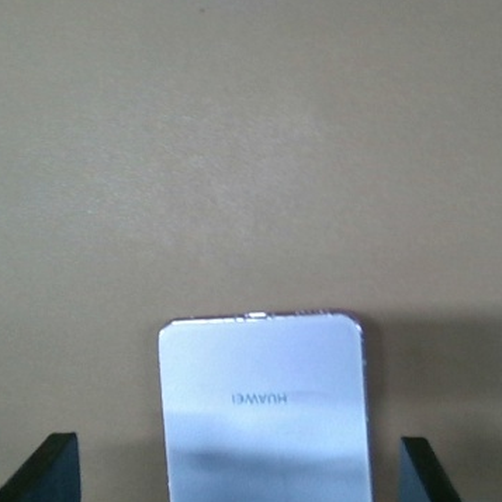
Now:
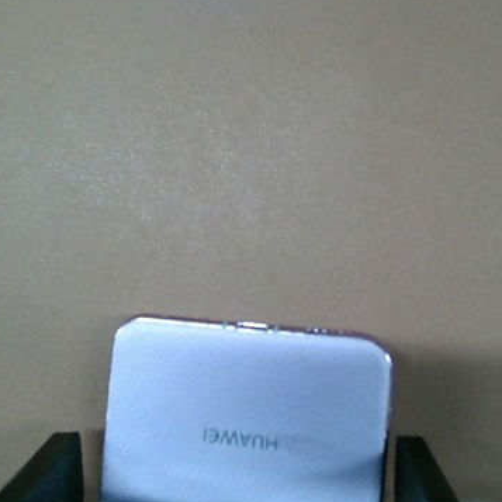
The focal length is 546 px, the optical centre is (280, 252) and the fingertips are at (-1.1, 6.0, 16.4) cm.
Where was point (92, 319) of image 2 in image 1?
[137, 324]
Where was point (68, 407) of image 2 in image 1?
[130, 390]
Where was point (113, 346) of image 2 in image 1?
[158, 344]
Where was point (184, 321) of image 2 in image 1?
[207, 319]
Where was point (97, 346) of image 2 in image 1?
[145, 344]
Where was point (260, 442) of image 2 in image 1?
[273, 399]
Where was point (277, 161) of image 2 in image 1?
[265, 168]
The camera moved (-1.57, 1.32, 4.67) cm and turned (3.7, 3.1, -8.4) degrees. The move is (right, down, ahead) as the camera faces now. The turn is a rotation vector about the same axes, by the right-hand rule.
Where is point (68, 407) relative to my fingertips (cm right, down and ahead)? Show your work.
In image 1: (130, 390)
Lens distortion: small
Corrected for the turn = (130, 390) rotated by (-3.7, -3.1, 8.4) degrees = (73, 404)
Parallax in x = 73 - 68 = 5 px, too small to triangulate
Depth ≈ 15.9 cm
Right of the camera = (x - centre x) × depth / focal length = (68 - 280) × 15.9 / 546 = -6.2 cm
Down from the camera = (y - centre y) × depth / focal length = (407 - 252) × 15.9 / 546 = 4.5 cm
From the fingertips = (right, down, depth) - fingertips = (-6.2, 4.5, 15.9) - (-1.1, 6.0, 16.4) = (-5.1, -1.5, -0.5) cm
Between the fingers? no
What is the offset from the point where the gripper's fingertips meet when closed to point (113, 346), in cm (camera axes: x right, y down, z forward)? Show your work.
In image 1: (158, 344)
Lens distortion: small
Corrected for the turn = (158, 344) rotated by (-3.7, -3.1, 8.4) degrees = (110, 361)
Parallax in y = 361 - 346 = 15 px
Pixels from centre = 361 - 252 = 109 px
Depth = (focal length × move down - pixels from centre × move ahead) / parallax = (546 × 1.32 - 109 × 4.67) / 15 = (720.72 - 509.03) / 15 = 211.69 / 15 = 14.1 cm
Right of the camera = (x - centre x) × depth / focal length = (113 - 280) × 14.1 / 546 = -4.3 cm
Down from the camera = (y - centre y) × depth / focal length = (346 - 252) × 14.1 / 546 = 2.4 cm
From the fingertips = (right, down, depth) - fingertips = (-4.3, 2.4, 14.1) - (-1.1, 6.0, 16.4) = (-3.2, -3.6, -2.3) cm
Between the fingers? no
